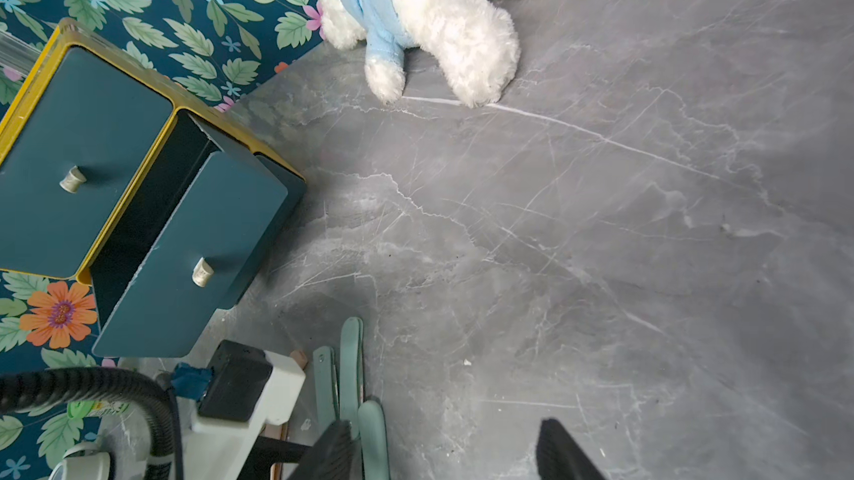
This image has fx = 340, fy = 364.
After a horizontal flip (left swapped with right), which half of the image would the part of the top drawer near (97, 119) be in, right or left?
right
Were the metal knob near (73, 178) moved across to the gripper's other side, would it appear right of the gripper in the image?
yes
